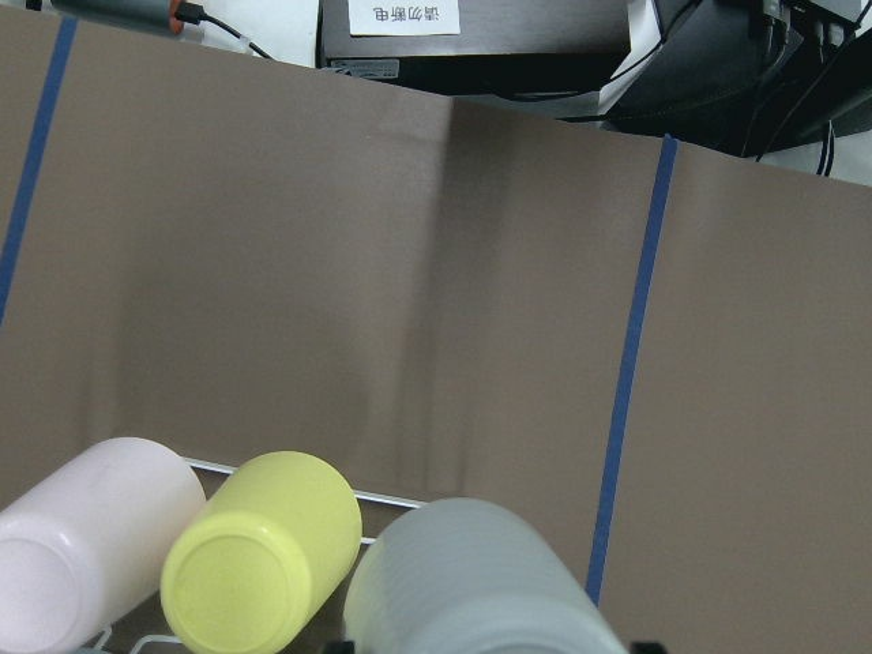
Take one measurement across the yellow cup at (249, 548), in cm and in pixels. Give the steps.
Physical span ≈ 5.8 cm
Opposite edges: (203, 510), (319, 605)
Apparent span = √((319 - 203)² + (605 - 510)²) = 150 px
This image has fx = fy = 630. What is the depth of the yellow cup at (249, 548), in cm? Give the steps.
Distance = focal length × physical span / apparent span = 630 × 5.8 / 150 = 24.4 cm
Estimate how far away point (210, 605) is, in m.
0.23
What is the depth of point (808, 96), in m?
0.48
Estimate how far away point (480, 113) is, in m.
0.42
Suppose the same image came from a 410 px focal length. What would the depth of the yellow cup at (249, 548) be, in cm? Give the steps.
Distance = focal length × physical span / apparent span = 410 × 5.8 / 150 = 15.9 cm
